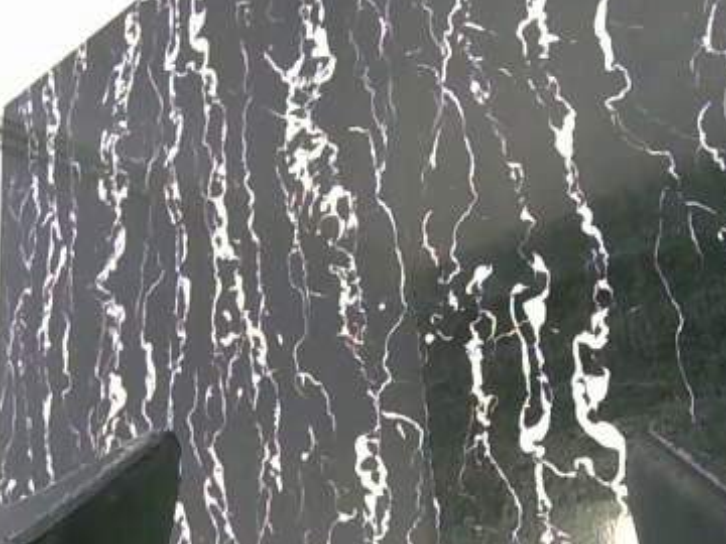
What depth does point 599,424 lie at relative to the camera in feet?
1.425

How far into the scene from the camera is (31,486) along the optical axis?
2.685 ft

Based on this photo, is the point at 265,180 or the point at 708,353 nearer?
the point at 708,353

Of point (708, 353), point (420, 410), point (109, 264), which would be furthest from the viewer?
point (109, 264)

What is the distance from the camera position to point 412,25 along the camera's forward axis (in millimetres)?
593

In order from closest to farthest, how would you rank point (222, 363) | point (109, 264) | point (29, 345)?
point (222, 363) < point (109, 264) < point (29, 345)

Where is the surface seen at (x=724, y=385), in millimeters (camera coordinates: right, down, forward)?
(187, 59, 394)

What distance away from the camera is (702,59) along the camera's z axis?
1.445ft

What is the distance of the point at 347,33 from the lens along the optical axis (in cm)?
63.8

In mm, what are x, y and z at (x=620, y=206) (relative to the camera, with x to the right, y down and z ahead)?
(149, -38, 455)

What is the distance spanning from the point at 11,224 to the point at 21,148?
0.094 meters

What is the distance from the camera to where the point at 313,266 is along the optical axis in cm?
61.0

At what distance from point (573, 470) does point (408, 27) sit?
1.125ft

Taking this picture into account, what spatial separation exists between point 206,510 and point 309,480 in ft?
0.388

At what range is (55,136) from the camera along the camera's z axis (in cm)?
92.5

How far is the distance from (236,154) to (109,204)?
7.57 inches

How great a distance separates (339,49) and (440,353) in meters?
0.268

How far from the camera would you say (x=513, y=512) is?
458mm

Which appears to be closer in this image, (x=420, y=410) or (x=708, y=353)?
(x=708, y=353)

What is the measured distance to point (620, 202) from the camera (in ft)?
1.493

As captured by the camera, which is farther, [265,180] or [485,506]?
[265,180]

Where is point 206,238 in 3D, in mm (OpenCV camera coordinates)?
(-135, -28, 703)

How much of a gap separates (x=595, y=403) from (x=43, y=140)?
742 millimetres
